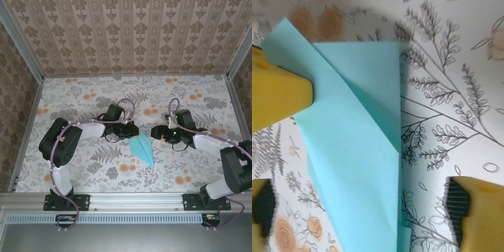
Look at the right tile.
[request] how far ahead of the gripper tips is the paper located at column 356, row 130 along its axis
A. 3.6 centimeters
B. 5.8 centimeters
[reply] B
